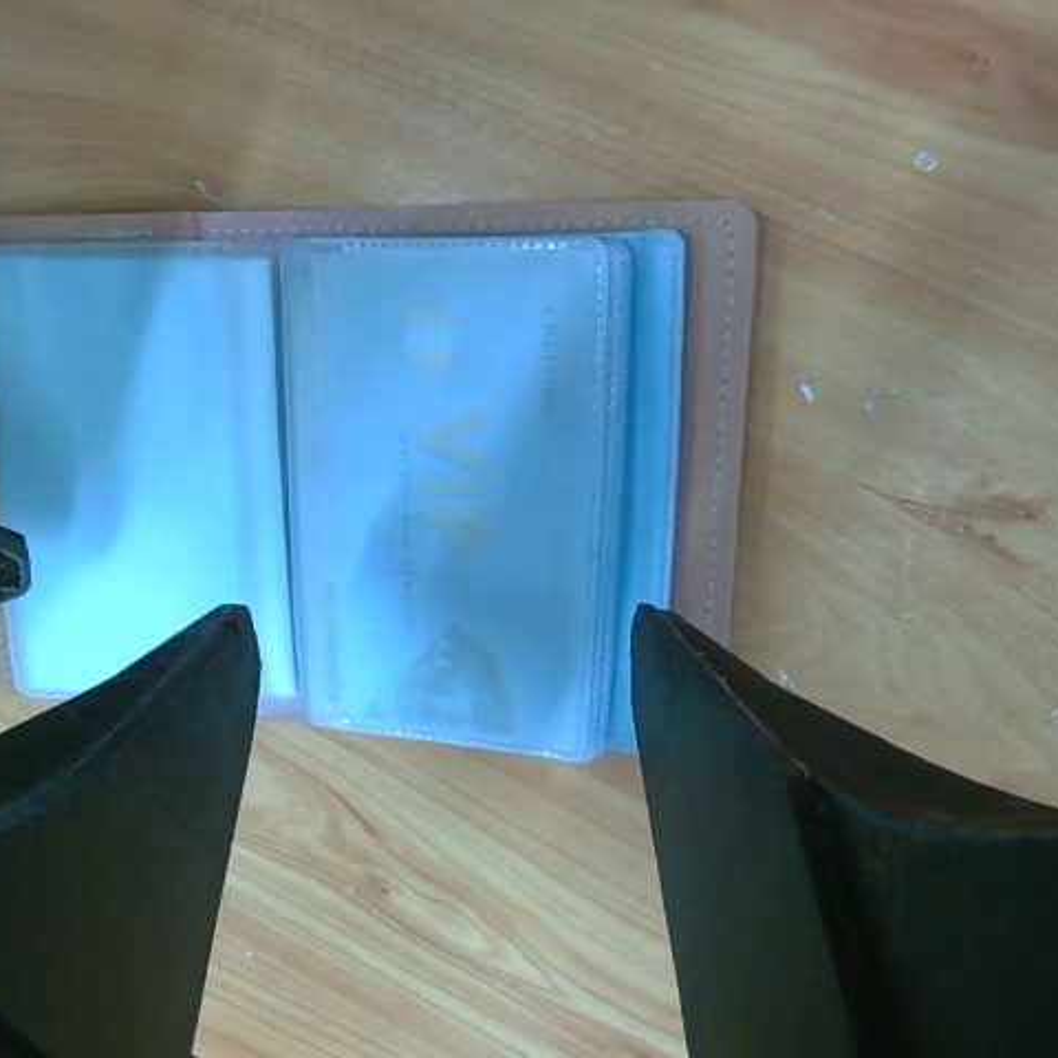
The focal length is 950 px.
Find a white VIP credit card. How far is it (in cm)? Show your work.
Position in the image: (455, 336)
Edges: (456, 239), (456, 741)
Apparent span = 741 - 239 = 502 px
Actual span: about 9.3 cm
Depth = focal length * actual span / apparent span = 950 * 9.3 / 502 = 17.6 cm
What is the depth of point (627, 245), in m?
0.156
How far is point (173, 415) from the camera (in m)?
0.186
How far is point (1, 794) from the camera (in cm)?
7.8
